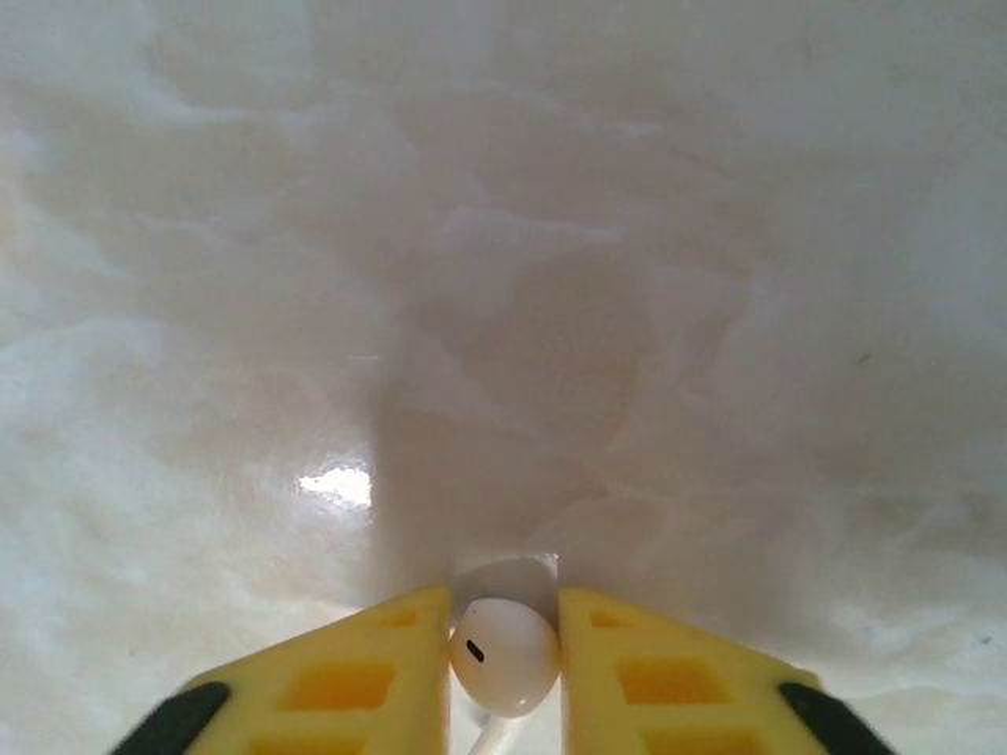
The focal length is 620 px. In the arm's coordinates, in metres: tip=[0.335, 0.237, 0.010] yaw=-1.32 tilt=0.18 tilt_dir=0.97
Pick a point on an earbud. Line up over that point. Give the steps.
Earbud: pixel (505, 648)
Going straight down, the gripper lands at: (508, 617)
Offset right in the image ≈ 0.000 m
Offset up in the image ≈ -0.001 m
Image right, in the arm's axes = (cos(yaw), sin(yaw)) = (cos(-1.32), sin(-1.32)) = (0.248, -0.969)
Image up, in the arm's axes = (-sin(yaw), cos(yaw)) = (0.969, 0.248)
Move = offset right × image right + offset up × image up = 0.000 × (0.248, -0.969) + (-0.001) × (0.969, 0.248) = (-0.001, 0.000) m
Target = tip + move = (0.335, 0.237) + (-0.001, 0.000) = (0.334, 0.237) m
Length of the move = √((-0.001)² + 0.000²) = 0.001 m
Lined up before the move (within 0.02 m)? 0.001 < 0.02, so yes
